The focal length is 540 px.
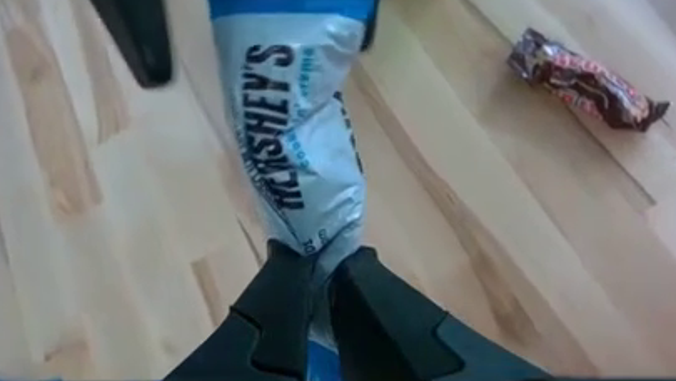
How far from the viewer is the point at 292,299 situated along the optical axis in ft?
0.264

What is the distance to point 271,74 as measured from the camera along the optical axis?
0.292ft

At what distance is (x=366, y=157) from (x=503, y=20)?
142mm

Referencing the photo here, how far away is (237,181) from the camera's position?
0.387 metres

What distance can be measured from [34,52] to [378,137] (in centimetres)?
32.3

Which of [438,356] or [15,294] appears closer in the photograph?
[438,356]

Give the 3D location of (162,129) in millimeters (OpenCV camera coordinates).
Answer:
(-137, -48, 412)

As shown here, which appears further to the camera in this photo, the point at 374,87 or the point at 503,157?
the point at 374,87

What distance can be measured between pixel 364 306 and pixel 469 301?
269 millimetres

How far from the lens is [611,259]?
13.13 inches

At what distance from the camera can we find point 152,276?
1.215ft

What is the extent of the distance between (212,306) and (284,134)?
0.289 meters

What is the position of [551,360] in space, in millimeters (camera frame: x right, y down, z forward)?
(119, 95, 319)

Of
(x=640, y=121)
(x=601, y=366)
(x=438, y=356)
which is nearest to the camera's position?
(x=438, y=356)

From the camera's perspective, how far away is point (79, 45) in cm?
45.7

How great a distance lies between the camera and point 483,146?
37.0cm

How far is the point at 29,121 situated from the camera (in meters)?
0.436

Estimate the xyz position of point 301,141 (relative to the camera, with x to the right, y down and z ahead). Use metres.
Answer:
(-0.006, -0.008, 0.092)

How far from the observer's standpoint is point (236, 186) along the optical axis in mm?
385

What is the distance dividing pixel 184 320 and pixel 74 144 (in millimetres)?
178

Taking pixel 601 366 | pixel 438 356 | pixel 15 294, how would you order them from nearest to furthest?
1. pixel 438 356
2. pixel 601 366
3. pixel 15 294

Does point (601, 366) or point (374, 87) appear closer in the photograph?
point (601, 366)

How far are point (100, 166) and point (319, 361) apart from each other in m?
0.353
